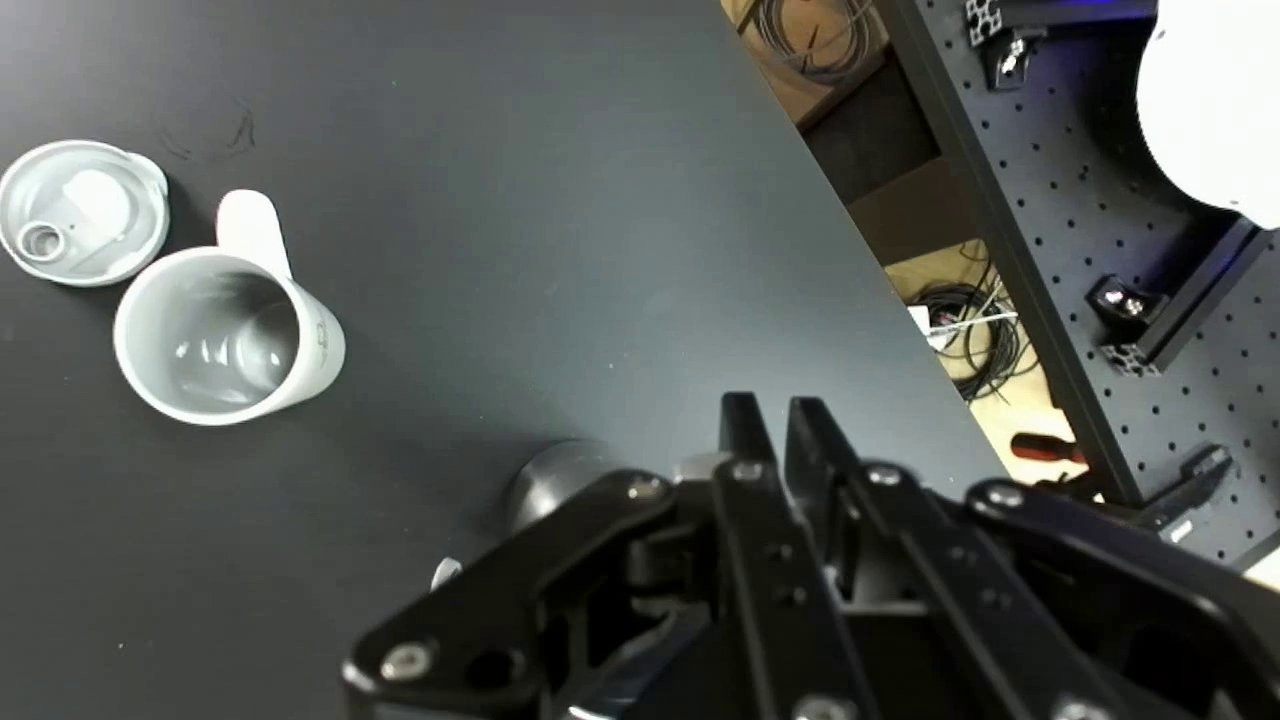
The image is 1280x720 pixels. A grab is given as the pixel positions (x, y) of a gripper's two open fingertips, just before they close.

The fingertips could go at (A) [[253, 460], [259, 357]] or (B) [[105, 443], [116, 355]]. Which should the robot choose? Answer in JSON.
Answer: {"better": "A", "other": "finger_hits_object"}

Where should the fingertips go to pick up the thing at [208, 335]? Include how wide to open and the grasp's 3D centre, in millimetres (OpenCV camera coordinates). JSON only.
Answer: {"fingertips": [[288, 328], [343, 330]], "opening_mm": 27, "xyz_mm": [-174, -18, 390]}

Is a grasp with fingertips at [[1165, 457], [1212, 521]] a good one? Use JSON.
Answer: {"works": true}

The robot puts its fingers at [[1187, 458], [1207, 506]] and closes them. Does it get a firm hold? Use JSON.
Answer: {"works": true}

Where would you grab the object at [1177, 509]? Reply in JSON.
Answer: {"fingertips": [[1165, 463], [1196, 532]]}

